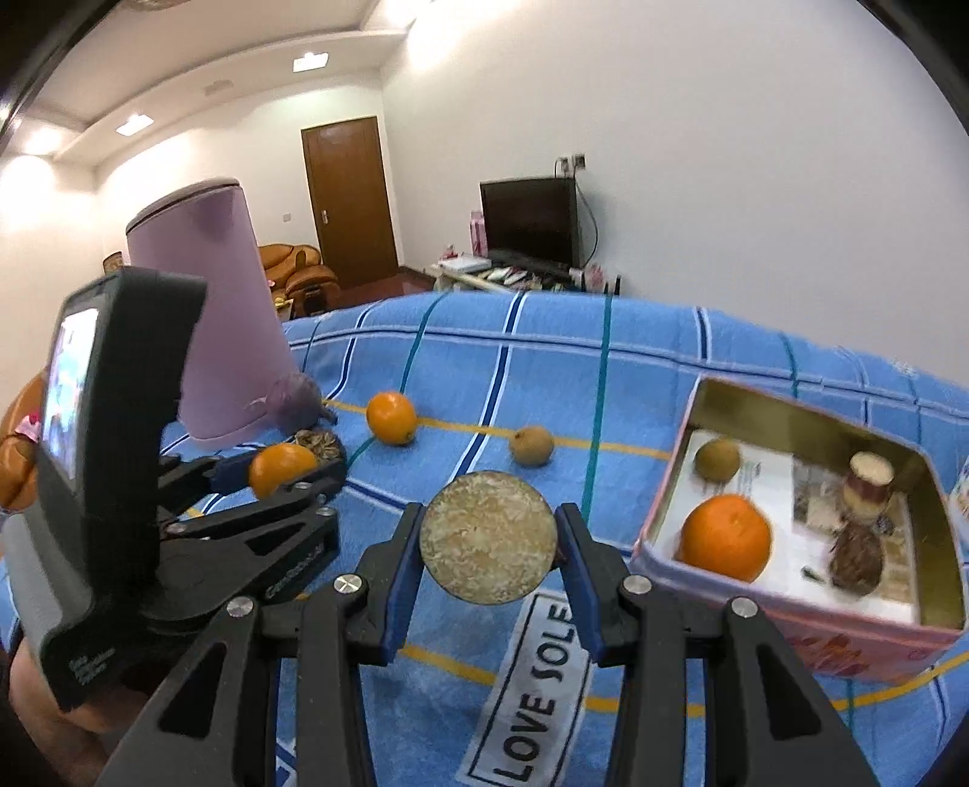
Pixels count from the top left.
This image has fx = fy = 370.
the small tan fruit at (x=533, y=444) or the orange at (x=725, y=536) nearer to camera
The orange
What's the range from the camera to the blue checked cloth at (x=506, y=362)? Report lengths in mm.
Roughly 289 millimeters
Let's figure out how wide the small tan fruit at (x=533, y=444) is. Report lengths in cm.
Roughly 2.7 centimeters
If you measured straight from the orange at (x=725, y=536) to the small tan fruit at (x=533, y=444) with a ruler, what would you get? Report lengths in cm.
Roughly 12.4 centimeters
